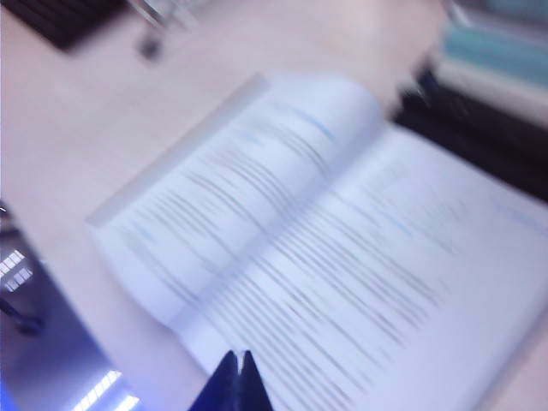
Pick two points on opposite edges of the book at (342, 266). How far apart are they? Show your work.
Physical size ≈ 37.1 cm
Endpoints: (166, 153), (501, 368)
Size in the image = √((501 - 166)² + (368 - 153)²) = 398 px
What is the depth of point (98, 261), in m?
0.386
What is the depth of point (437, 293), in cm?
27.9
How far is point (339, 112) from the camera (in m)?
0.345
